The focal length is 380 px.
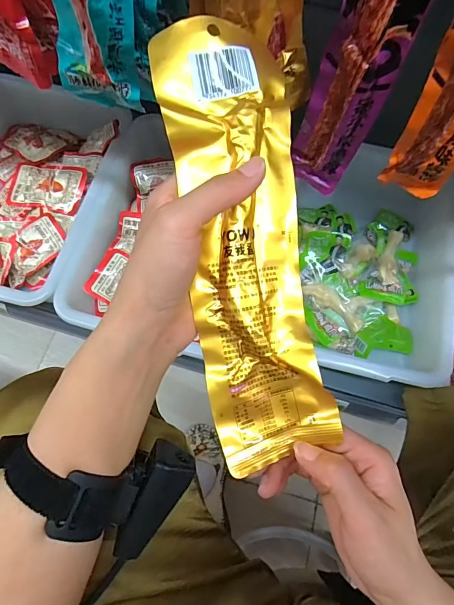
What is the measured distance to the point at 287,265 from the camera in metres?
0.24

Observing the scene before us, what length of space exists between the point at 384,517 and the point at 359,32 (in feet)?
1.17

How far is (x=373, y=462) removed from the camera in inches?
9.30

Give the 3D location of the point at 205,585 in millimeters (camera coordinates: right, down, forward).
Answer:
(-18, 235, 320)

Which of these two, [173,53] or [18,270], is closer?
[173,53]

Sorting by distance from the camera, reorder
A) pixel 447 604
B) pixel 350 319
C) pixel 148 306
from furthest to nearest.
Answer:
1. pixel 350 319
2. pixel 447 604
3. pixel 148 306

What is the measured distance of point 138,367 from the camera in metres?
0.21

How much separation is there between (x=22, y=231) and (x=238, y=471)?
1.848 ft

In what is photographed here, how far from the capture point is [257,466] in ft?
0.80

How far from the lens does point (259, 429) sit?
0.25 metres

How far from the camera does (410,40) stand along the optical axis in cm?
31.2

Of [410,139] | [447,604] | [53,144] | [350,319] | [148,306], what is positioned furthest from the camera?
[53,144]

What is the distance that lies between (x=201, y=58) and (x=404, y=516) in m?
0.29

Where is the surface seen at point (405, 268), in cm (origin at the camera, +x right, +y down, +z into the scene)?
(30.9, -5.9, 66.6)

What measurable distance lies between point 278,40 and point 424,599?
0.42 metres

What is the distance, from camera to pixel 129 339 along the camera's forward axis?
204mm

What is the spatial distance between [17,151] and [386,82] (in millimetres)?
599

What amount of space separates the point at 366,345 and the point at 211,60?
0.46 m

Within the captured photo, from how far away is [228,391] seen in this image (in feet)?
0.77

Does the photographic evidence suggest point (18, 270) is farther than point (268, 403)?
Yes

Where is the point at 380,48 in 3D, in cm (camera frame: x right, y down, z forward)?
(12.8, -21.2, 32.1)

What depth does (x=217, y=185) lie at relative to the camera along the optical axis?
199 millimetres
